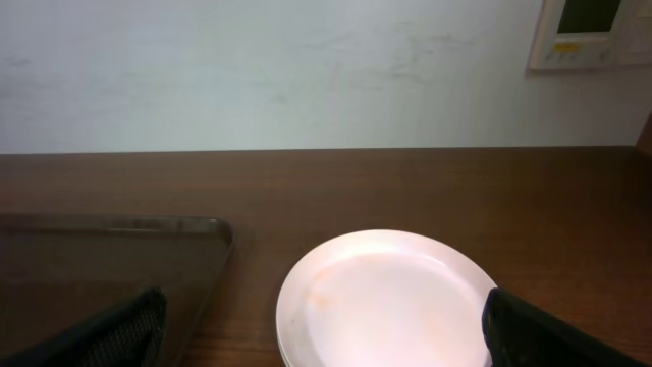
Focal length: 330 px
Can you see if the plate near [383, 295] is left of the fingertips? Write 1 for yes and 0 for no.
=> 0
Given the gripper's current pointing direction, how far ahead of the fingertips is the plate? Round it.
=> about 0.17 m
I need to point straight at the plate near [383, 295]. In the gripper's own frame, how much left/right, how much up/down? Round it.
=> right: 0.06 m / down: 0.15 m
